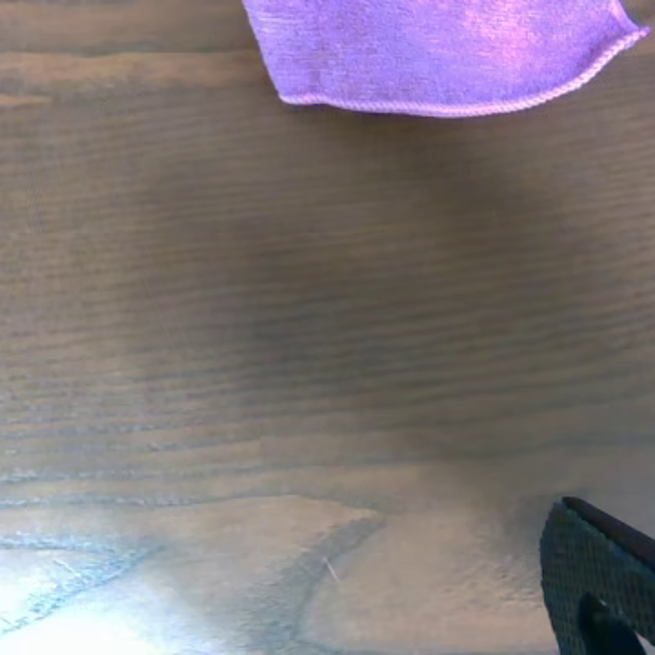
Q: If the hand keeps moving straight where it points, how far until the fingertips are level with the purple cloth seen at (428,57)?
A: approx. 0.187 m
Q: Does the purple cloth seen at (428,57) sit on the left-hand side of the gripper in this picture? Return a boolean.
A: false
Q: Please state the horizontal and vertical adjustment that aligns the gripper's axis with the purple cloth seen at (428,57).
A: right by 0.068 m and up by 0.071 m
